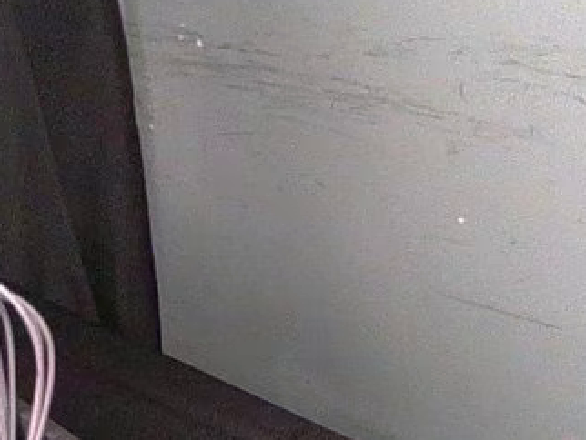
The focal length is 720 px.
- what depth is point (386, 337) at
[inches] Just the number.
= 33
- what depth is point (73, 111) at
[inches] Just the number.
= 34
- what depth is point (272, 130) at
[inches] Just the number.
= 32
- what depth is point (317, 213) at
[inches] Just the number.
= 32
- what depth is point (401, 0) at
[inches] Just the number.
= 27
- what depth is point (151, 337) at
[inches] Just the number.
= 41
